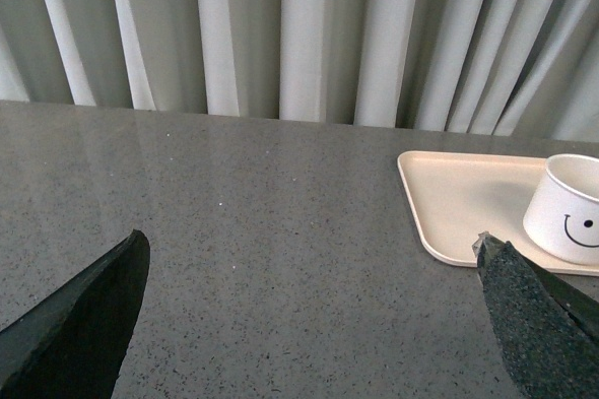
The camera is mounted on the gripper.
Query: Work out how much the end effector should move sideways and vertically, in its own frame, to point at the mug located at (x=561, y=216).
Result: Go 28.1 cm right and 18.0 cm down.
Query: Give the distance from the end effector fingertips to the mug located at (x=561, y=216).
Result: Close to 41.2 cm.
